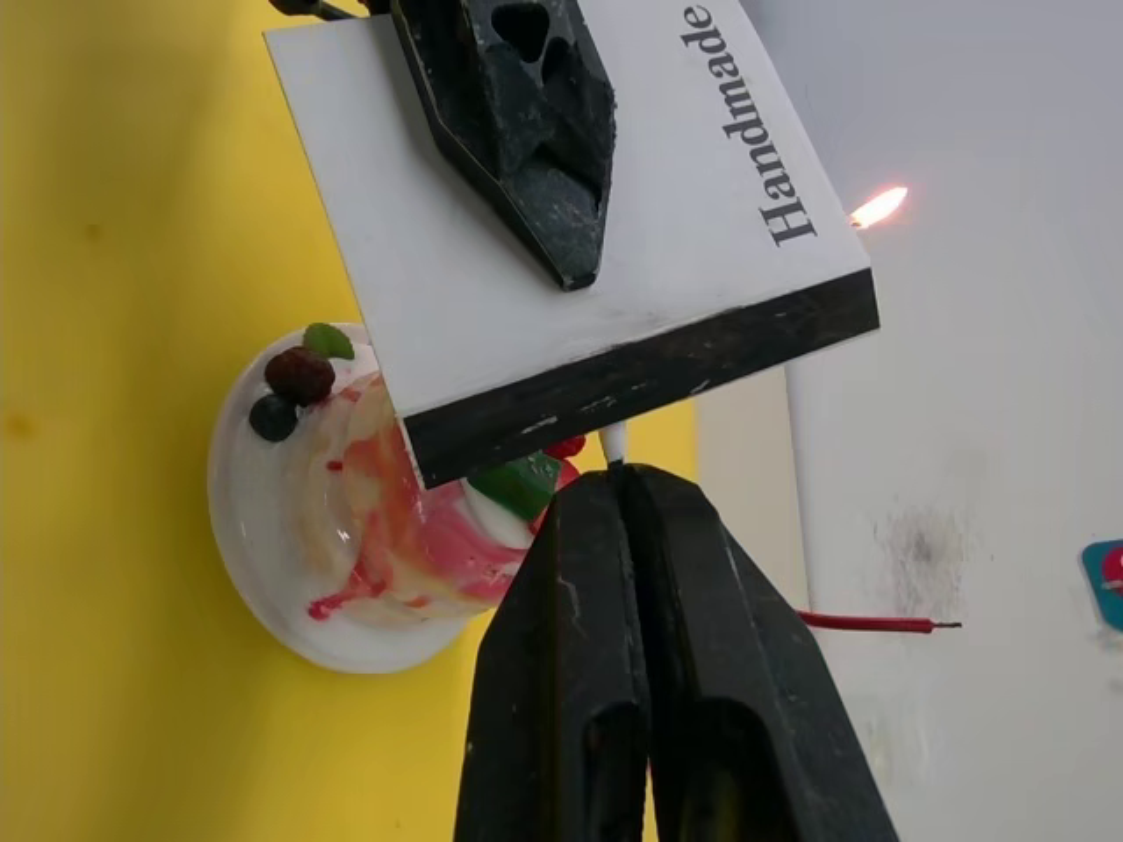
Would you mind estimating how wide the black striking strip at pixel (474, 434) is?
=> approximately 1 cm
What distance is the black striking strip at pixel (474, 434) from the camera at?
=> approximately 10 cm
